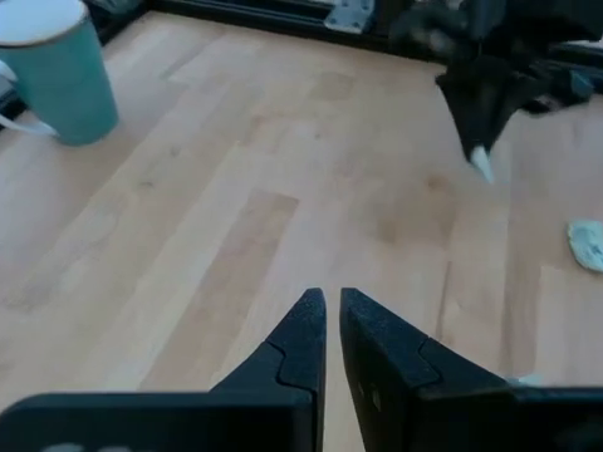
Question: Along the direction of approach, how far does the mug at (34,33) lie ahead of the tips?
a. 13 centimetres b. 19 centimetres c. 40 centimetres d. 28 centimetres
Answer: d

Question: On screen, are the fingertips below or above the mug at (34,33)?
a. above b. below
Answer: b

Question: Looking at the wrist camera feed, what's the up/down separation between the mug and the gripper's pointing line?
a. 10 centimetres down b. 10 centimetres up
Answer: b

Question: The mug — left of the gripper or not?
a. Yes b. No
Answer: a

